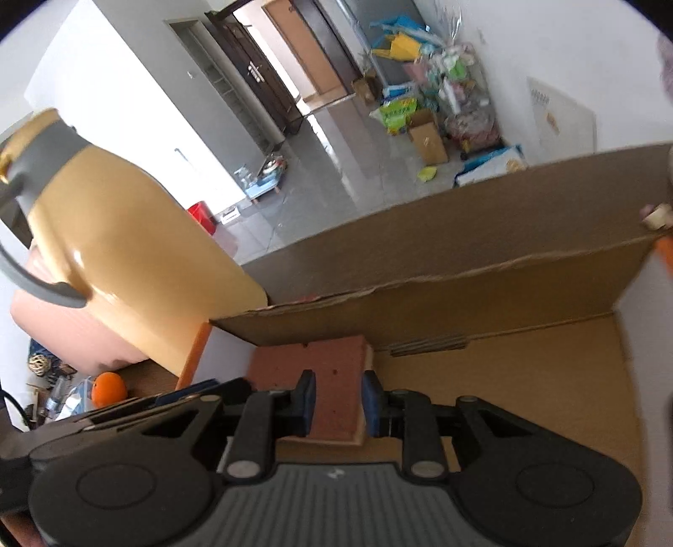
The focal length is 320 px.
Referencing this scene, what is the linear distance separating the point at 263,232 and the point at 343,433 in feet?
7.410

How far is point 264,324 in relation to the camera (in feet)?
0.762

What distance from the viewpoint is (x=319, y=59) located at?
338.0 centimetres

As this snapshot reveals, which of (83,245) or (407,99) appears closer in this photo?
(83,245)

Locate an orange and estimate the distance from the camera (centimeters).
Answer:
(108,389), 34.8 centimeters

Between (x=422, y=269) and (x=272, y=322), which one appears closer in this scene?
(x=272, y=322)

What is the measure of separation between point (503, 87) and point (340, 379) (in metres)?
1.562

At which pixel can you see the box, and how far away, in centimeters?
(462, 294), 16.6 centimeters

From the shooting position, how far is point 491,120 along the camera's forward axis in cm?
139.6

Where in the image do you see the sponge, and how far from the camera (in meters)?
(332, 358), 0.208 meters

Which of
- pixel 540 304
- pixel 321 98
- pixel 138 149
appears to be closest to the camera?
pixel 540 304

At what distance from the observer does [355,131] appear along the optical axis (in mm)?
2715

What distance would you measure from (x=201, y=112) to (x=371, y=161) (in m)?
1.570

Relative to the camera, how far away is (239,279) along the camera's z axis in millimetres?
301

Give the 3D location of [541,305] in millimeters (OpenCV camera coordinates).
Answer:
(122, 2, 159)

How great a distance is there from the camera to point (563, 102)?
0.628 m

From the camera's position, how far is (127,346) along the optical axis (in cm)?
35.4

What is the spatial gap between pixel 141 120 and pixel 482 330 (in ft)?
9.424

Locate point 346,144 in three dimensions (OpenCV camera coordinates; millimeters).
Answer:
(81, -1442, 2603)

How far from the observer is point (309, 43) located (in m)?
3.182
